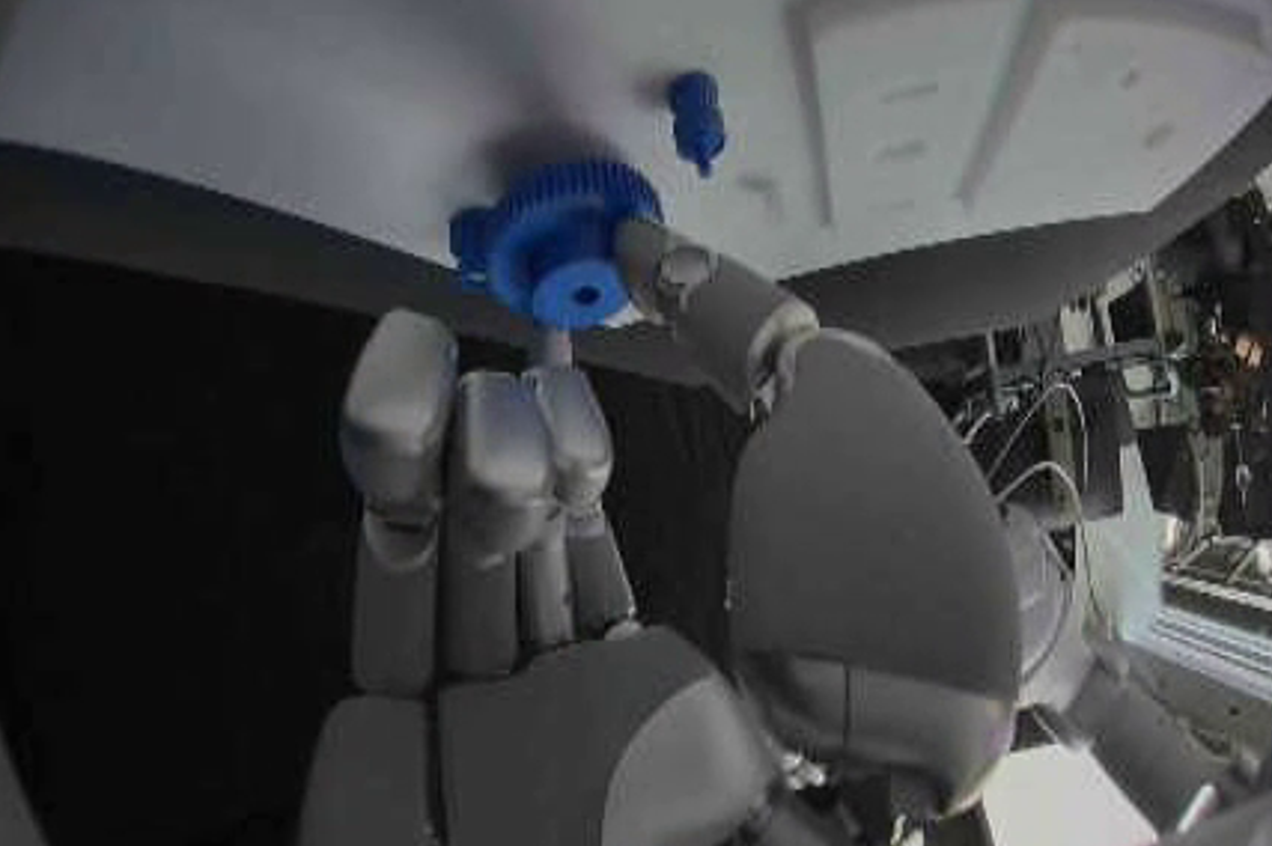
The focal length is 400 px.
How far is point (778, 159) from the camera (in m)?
0.127
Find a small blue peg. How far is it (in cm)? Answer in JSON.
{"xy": [698, 120], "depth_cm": 9.1}
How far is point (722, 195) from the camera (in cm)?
14.8
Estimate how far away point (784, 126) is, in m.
0.111
